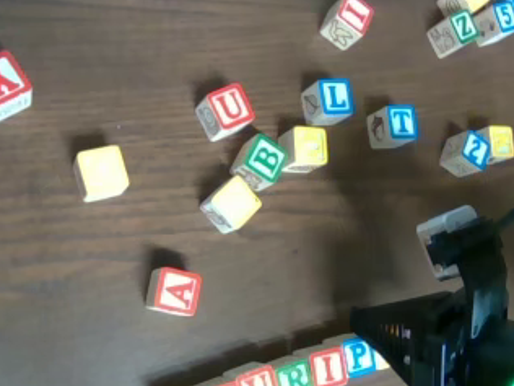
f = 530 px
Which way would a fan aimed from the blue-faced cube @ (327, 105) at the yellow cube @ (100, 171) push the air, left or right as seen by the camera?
left
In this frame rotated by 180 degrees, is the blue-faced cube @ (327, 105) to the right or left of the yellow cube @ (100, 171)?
left
